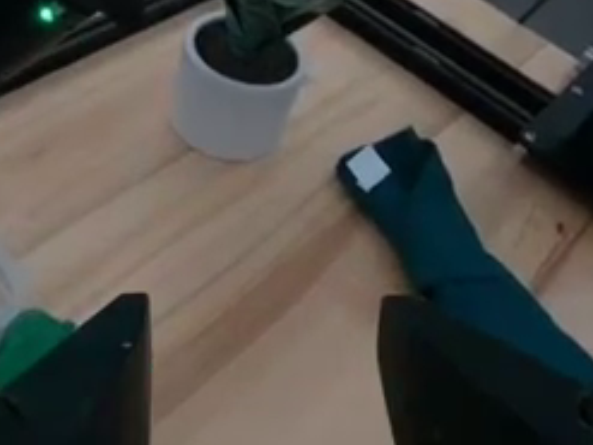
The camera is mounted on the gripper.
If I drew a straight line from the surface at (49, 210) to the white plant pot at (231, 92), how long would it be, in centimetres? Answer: 15.7 cm.
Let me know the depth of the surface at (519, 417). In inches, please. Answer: 2.9 in.
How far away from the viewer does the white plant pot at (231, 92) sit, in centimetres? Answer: 56.7 cm.
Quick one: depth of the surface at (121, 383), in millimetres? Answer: 79 mm.
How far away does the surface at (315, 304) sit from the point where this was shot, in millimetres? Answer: 550 mm.
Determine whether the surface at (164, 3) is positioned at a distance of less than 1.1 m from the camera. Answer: Yes.
